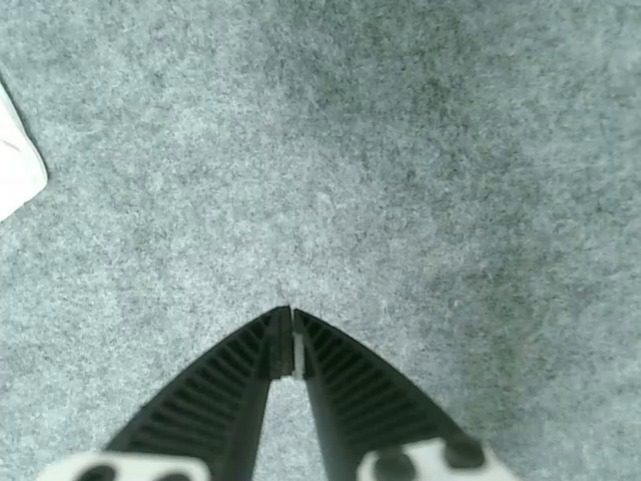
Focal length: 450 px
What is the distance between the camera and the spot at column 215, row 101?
approximately 168 mm
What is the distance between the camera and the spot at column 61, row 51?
approximately 160 mm
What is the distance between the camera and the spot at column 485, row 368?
approximately 225 mm
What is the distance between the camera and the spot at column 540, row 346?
approximately 218 mm
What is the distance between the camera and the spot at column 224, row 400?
approximately 93 mm
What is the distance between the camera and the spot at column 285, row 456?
approximately 250 mm
